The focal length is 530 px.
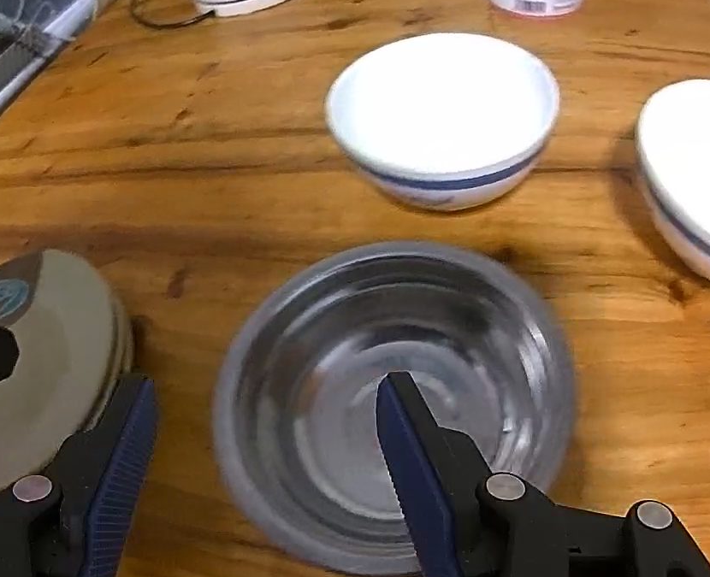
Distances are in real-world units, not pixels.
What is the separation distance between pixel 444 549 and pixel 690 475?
0.535ft

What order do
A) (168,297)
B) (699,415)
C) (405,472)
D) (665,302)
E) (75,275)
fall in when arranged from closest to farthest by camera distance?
1. (405,472)
2. (699,415)
3. (665,302)
4. (75,275)
5. (168,297)

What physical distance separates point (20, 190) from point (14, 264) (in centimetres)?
14.2

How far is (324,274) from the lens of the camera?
0.214 meters

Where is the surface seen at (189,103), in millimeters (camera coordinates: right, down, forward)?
(-128, -147, 384)

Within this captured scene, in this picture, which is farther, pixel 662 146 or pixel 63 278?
pixel 63 278

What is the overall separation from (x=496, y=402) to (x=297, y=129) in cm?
22.3

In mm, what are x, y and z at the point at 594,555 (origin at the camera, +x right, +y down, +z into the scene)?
(41, 43, 72)

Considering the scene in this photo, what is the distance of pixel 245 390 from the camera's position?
7.69 inches

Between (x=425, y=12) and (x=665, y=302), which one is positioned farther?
(x=425, y=12)

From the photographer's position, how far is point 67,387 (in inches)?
8.41

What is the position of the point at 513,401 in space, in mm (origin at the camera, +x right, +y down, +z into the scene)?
(62, 44, 195)

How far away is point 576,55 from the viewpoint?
13.22 inches

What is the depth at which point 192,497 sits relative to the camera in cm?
20.7

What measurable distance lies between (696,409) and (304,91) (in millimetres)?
320

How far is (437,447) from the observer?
3.70 inches

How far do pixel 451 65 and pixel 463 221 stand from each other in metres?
0.084

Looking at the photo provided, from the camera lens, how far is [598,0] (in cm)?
38.0

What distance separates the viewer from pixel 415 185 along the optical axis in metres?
0.220

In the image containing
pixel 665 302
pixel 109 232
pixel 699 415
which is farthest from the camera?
pixel 109 232

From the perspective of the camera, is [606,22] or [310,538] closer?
[310,538]

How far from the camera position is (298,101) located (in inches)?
14.04

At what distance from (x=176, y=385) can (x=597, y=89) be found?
0.316 metres
